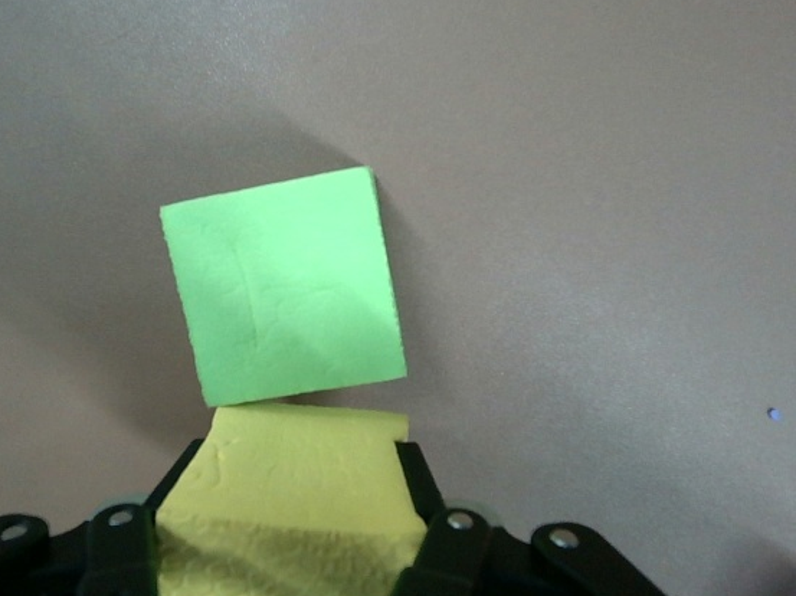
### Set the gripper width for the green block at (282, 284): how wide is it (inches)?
about 2.3 in

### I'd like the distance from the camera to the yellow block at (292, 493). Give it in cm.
about 12.4 cm

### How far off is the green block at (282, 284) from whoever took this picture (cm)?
about 15.5 cm

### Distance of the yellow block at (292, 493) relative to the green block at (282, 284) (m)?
about 0.056 m

